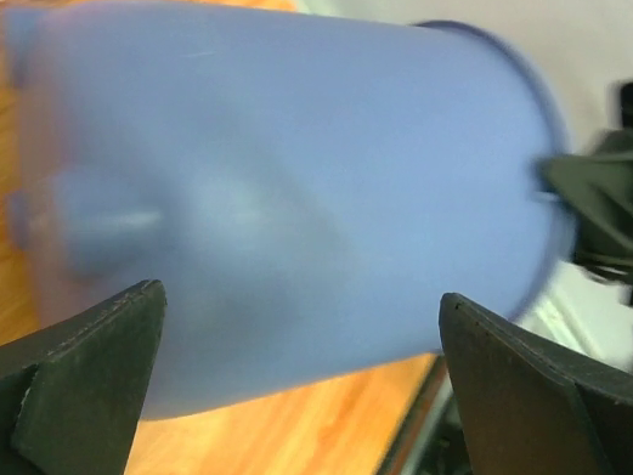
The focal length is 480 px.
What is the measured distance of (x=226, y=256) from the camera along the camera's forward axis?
0.166 meters

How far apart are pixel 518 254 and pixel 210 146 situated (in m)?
0.194

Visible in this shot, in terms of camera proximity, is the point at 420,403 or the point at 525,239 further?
the point at 420,403

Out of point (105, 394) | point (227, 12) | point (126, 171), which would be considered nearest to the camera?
point (105, 394)

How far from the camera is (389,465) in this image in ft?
1.550

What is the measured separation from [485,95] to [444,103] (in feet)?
0.122

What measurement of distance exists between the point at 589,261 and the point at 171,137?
0.279 metres

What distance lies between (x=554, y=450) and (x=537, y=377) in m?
0.012

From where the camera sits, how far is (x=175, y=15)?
0.622ft

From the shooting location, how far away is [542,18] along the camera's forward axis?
18.11 inches

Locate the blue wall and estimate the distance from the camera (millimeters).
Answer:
(270, 171), 176 millimeters

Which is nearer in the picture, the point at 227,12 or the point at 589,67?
the point at 227,12

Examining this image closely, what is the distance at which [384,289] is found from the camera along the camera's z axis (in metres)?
0.213

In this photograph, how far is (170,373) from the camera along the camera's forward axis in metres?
0.178

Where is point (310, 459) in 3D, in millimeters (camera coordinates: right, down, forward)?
(-6, 197, 419)

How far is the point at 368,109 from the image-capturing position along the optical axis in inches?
8.40

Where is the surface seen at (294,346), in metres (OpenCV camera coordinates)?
(-0.009, 0.045, 0.197)

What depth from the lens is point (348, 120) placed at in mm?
204
